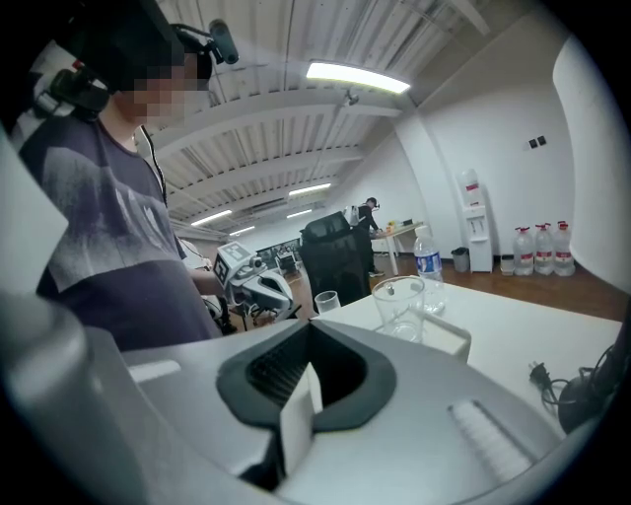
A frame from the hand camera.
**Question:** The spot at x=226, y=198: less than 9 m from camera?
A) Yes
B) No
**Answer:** A

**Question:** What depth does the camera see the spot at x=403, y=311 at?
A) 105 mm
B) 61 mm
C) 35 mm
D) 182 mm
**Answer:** D

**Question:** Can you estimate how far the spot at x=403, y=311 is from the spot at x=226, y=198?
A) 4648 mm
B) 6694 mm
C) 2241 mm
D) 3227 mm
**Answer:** A

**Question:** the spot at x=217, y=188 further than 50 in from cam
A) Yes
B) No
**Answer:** A

